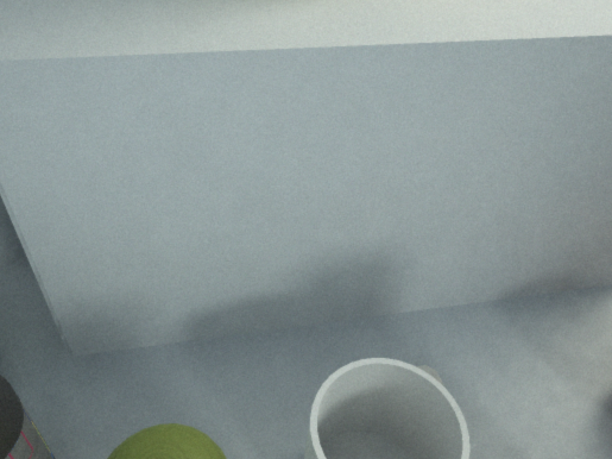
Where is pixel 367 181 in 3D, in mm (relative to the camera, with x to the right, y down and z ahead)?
(32, -25, 283)

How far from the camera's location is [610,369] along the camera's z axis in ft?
1.170

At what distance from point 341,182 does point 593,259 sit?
0.696ft

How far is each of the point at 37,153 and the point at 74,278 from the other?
0.083 metres

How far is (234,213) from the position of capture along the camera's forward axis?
0.917ft

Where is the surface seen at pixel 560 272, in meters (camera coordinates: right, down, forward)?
(0.178, 0.030, 0.384)

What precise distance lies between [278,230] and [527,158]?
140 mm

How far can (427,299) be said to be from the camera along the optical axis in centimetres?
37.2

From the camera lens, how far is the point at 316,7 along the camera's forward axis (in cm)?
25.3

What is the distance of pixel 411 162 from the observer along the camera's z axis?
280 mm

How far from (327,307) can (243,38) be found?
0.188 m

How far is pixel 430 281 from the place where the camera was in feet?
1.175

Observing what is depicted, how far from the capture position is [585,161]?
30.8 centimetres

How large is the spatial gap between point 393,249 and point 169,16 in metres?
0.180

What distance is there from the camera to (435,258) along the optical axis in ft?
1.123

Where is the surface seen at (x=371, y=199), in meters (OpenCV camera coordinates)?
(0.035, -0.016, 0.293)

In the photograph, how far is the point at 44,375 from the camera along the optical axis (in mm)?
325
